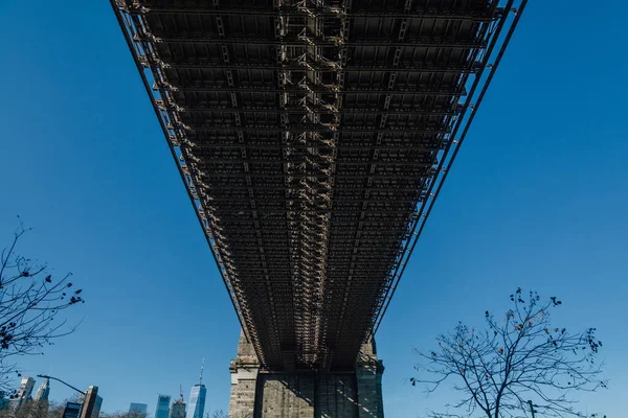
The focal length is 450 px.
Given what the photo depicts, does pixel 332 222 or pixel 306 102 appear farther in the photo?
pixel 332 222

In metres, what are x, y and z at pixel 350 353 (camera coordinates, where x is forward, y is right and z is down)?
(62.72, 5.06, 20.31)

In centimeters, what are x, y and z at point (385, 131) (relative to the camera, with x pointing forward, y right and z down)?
(2459, 394, -428)

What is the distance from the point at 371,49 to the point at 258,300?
33.0 meters

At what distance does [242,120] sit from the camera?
24484 millimetres

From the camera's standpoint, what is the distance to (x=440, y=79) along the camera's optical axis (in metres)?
22.4

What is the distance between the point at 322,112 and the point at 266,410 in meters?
52.6

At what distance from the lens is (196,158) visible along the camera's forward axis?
26906 mm

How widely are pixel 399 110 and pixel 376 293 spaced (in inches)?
1009

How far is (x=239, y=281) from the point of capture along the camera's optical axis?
142ft

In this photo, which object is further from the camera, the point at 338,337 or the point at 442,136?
the point at 338,337

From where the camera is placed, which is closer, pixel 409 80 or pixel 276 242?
pixel 409 80

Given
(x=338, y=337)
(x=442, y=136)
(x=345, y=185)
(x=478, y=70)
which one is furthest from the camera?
(x=338, y=337)

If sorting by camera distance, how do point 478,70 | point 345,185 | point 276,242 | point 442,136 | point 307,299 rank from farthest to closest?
point 307,299 → point 276,242 → point 345,185 → point 442,136 → point 478,70

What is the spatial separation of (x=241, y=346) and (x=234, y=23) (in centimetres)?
5730

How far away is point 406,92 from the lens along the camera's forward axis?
22.2 metres

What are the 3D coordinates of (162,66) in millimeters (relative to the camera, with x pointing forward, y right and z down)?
(20484, -6920, -6536)

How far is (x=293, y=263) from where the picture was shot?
3962 centimetres

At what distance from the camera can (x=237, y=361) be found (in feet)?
216

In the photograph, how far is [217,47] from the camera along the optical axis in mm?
20469

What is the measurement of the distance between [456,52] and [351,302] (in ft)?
106

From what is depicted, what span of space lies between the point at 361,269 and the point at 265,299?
39.8ft

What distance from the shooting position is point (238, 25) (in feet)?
63.5
